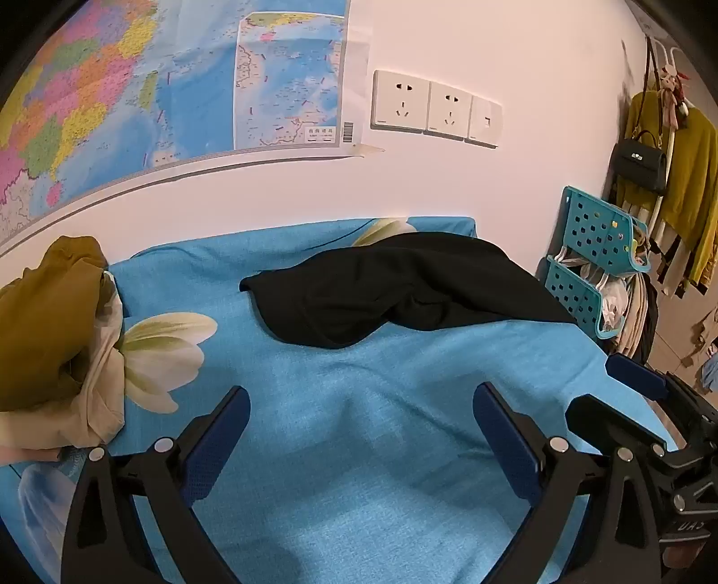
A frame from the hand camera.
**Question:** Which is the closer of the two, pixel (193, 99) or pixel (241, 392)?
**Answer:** pixel (241, 392)

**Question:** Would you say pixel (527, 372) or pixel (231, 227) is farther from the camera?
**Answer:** pixel (231, 227)

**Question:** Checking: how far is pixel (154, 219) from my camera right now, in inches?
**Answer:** 11.2

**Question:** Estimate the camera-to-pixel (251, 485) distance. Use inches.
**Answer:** 5.9

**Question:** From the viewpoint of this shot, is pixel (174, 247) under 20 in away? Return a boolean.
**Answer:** true

